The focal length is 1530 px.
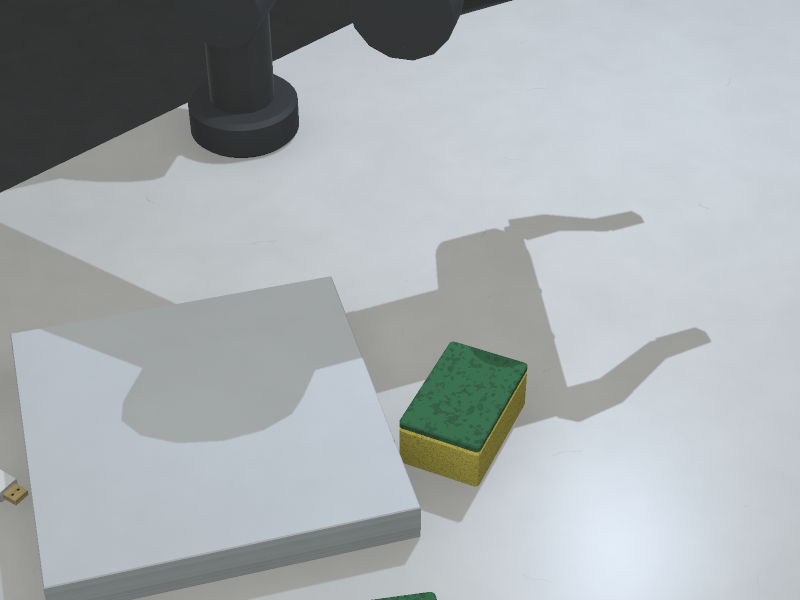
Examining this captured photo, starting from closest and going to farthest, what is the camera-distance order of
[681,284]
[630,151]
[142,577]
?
[142,577]
[681,284]
[630,151]

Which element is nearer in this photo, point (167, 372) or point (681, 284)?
point (167, 372)

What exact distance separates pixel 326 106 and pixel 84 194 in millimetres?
240

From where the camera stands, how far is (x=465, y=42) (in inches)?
58.28

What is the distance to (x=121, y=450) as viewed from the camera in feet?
3.369

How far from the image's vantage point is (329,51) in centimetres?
146.9

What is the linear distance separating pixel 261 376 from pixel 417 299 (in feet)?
0.540

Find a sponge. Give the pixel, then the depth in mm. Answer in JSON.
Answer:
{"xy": [463, 413], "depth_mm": 1037}

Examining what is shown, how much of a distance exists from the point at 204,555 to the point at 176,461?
0.274 feet

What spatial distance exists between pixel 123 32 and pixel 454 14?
7.987 ft

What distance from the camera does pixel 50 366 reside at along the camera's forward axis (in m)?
1.090

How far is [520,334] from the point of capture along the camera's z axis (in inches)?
45.58

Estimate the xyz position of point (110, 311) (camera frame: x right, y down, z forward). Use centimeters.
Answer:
(-22.3, 0.9, 118.0)

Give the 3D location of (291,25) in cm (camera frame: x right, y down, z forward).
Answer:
(-23.8, -60.2, 336.0)

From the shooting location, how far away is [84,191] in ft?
4.261

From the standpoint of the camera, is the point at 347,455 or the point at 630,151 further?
the point at 630,151

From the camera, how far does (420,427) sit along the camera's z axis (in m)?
1.027

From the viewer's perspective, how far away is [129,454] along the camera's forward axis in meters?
1.024
